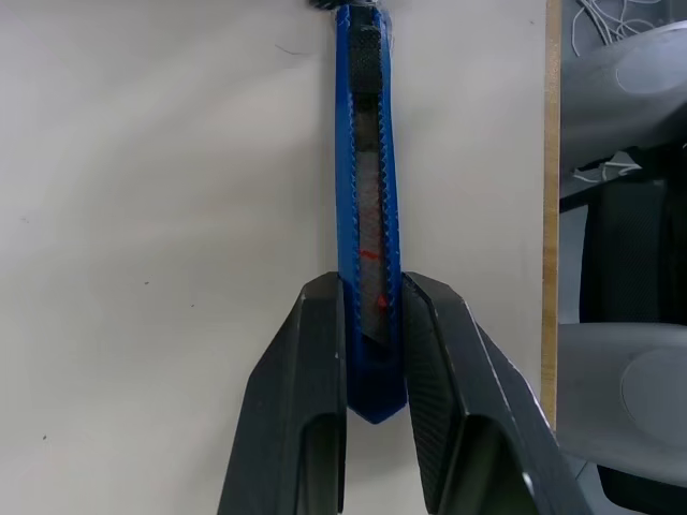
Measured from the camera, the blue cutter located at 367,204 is 9.6 cm away.
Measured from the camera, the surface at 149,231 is 10.1 cm away.
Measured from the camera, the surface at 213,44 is 10.8 cm away.
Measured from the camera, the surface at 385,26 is 10.9 cm away.
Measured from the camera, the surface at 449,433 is 6.1 cm away.
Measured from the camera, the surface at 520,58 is 12.8 cm away.
